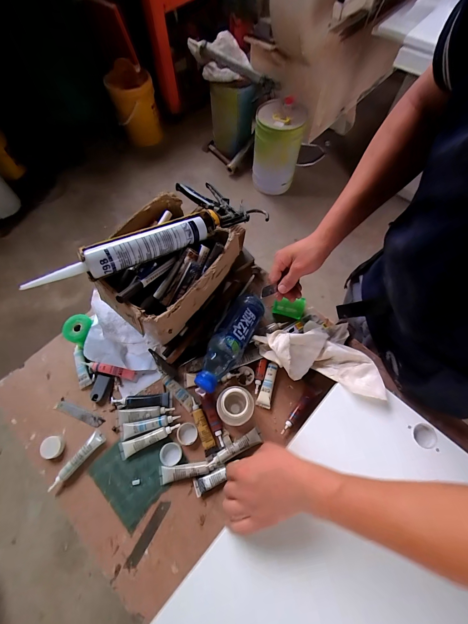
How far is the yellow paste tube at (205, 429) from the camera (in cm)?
47.2
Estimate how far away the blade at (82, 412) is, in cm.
48.9
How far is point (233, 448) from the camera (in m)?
0.447
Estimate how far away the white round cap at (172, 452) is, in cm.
45.7
